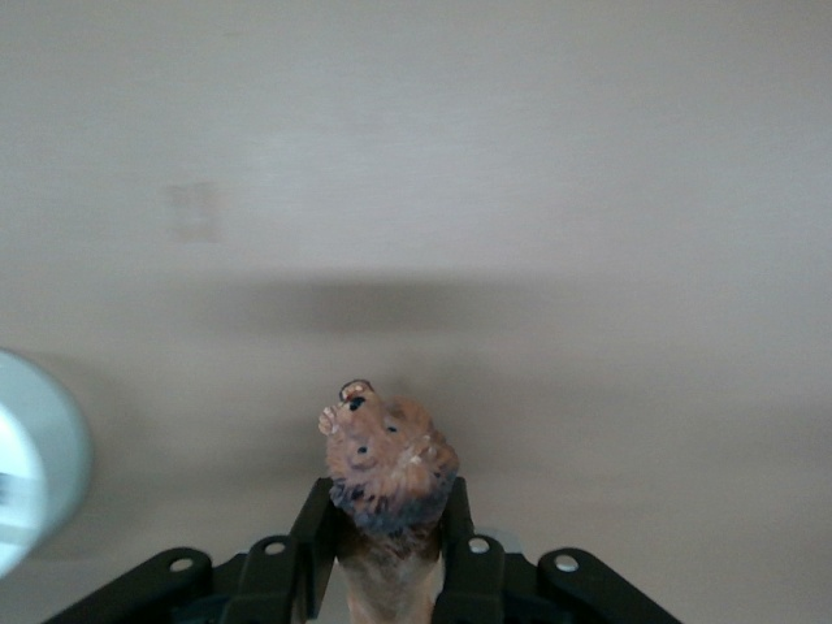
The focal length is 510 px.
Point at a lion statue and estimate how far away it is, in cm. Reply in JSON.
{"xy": [388, 463], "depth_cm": 12.4}
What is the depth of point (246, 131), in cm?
24.1
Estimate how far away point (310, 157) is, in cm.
24.6
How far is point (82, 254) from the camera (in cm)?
24.6
